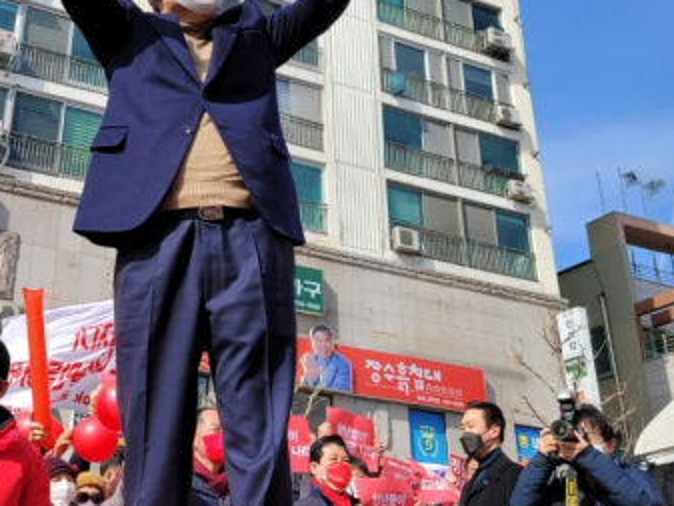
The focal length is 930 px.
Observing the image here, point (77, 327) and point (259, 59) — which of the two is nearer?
point (259, 59)

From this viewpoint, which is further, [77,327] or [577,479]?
[77,327]

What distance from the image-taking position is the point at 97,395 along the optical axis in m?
8.91

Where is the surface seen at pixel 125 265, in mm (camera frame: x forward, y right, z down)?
(2165, -500, 29)

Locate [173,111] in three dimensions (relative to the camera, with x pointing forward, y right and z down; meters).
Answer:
(2.30, -0.41, -0.36)

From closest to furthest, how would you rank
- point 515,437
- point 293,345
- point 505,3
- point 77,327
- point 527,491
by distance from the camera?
point 293,345
point 527,491
point 77,327
point 515,437
point 505,3

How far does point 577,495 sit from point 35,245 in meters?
14.5

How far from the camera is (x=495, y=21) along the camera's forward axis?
1090 inches

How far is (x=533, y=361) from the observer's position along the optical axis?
78.8 ft

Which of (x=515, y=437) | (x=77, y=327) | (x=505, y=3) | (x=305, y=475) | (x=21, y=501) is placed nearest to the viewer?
(x=21, y=501)

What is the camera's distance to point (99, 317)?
1123cm

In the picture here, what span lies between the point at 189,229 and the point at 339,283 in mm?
19189

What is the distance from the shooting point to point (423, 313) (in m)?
22.4

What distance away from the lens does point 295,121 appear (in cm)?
2244

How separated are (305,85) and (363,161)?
2364 mm

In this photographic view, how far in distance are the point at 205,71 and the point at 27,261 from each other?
15902 mm

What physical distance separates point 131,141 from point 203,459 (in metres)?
3.10

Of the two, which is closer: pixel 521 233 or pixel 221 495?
pixel 221 495

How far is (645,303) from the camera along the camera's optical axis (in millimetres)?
29762

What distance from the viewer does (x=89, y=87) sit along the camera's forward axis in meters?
19.5

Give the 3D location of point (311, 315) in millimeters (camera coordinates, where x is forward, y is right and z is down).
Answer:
(20420, -590, 1325)

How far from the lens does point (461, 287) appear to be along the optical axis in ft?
76.9

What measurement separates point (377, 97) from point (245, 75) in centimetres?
2176
